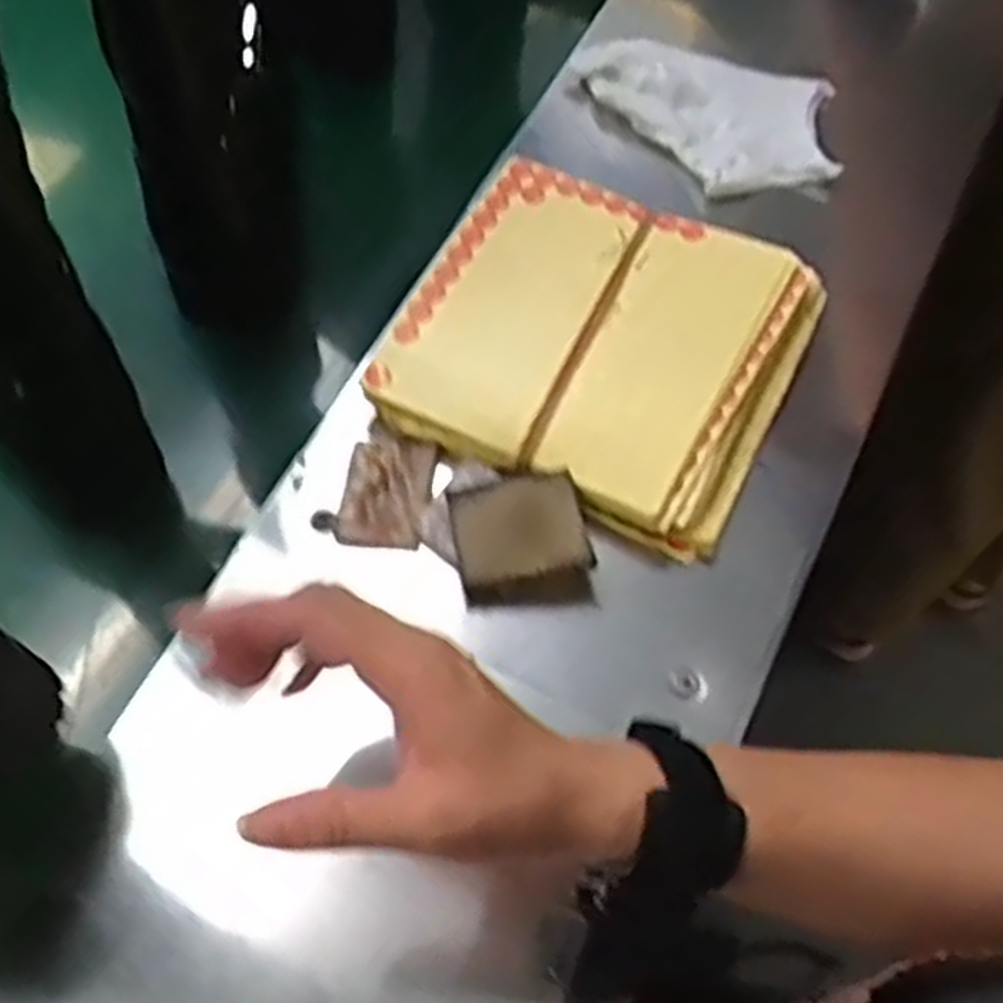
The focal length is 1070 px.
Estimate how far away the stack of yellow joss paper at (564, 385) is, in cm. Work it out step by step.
Edges: (429, 268), (770, 424)
Physical size ≈ 18.6 cm
Size in pixels = √((770 − 429)² + (424 − 268)²) = 375 px
Distance from the camera = focal length × physical size / size in pixels = 1070 × 18.6 / 375 = 53.1 cm
